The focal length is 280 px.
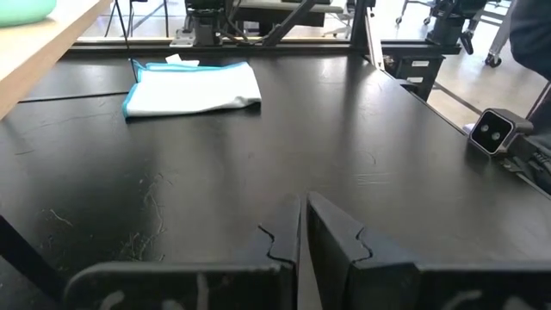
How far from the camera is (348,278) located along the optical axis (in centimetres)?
6.2

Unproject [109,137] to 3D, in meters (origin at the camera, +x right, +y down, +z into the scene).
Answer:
(-0.210, -0.026, 0.347)

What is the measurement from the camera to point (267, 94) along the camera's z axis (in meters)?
0.461

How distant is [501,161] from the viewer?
1.079 ft

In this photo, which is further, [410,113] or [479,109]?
[479,109]

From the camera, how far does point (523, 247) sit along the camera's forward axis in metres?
0.233

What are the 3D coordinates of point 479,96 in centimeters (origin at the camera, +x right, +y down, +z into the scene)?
(164.4, -50.2, 225.4)

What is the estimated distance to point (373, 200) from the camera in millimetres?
274

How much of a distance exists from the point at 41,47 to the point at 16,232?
160 mm

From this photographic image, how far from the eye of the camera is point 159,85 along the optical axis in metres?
0.447

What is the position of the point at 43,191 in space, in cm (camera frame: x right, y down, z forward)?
(-22.7, 3.2, 26.8)

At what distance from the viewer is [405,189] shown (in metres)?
0.287

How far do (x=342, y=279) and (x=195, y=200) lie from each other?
22.2 centimetres

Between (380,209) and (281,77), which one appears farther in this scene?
(281,77)

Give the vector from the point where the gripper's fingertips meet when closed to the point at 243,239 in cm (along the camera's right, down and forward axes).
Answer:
(-3.9, 4.8, 12.1)

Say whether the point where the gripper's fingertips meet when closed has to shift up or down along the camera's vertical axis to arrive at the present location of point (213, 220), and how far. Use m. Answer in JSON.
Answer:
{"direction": "down", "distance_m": 0.036}

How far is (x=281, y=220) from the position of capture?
78mm

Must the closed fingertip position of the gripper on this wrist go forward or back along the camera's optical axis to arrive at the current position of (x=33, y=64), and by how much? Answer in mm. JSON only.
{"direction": "forward", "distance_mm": 38}

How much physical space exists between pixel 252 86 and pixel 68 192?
28.9 cm

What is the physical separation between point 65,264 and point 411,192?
30.9 centimetres

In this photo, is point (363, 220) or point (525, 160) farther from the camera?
point (525, 160)

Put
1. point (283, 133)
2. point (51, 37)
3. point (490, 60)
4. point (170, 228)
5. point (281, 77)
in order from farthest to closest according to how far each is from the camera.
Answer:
point (490, 60) → point (281, 77) → point (283, 133) → point (170, 228) → point (51, 37)

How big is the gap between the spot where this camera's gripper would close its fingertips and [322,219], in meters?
0.029

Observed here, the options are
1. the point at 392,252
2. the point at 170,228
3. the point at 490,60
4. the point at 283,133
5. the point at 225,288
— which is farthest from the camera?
the point at 490,60

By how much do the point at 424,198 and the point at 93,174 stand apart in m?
0.340

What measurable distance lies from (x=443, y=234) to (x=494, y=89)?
2.822 m

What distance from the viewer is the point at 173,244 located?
226 millimetres
